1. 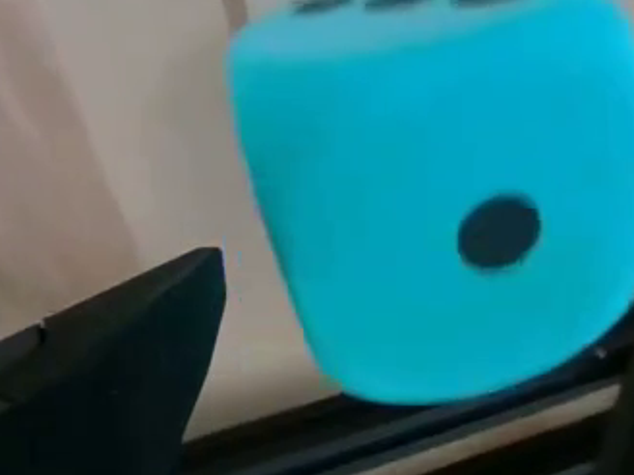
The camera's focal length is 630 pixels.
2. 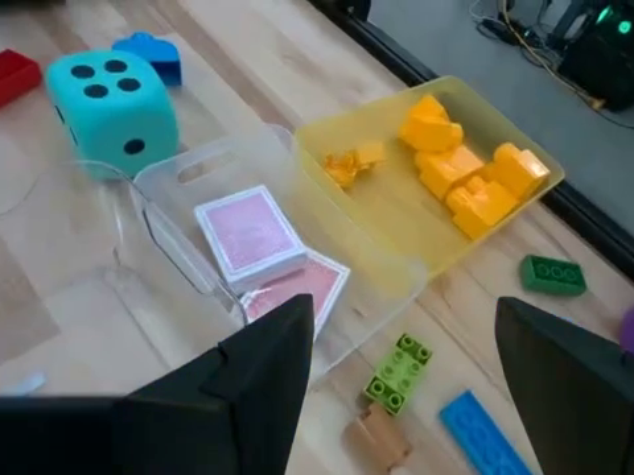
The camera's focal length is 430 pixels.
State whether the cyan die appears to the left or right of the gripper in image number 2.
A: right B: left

B

